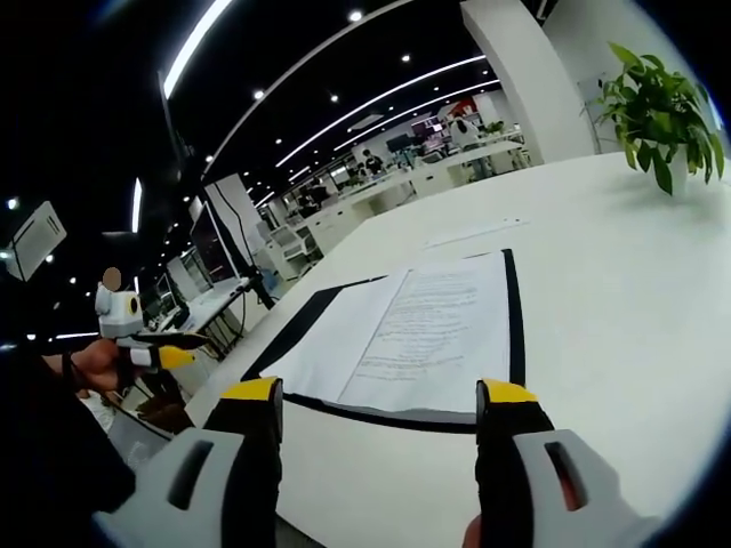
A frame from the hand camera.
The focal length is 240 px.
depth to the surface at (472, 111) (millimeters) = 5245
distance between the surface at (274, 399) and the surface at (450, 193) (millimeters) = 1015
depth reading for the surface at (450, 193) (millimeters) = 951
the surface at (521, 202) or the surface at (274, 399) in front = surface at (274, 399)
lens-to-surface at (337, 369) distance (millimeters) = 311
